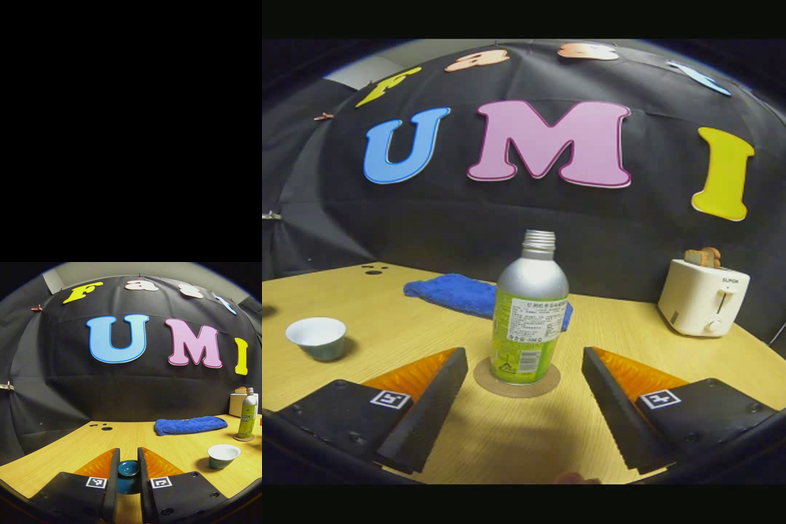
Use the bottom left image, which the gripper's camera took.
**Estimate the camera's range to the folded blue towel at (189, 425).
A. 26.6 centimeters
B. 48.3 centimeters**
B

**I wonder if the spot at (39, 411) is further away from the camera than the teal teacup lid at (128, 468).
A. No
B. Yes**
B

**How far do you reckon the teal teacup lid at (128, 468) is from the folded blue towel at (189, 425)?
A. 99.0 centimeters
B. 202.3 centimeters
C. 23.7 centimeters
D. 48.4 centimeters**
D

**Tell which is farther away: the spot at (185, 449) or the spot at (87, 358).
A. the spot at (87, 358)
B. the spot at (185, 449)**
A

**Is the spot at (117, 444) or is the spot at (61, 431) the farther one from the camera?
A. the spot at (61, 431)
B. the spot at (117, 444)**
A

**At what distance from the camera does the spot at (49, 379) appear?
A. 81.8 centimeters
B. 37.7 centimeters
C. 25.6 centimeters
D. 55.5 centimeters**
D

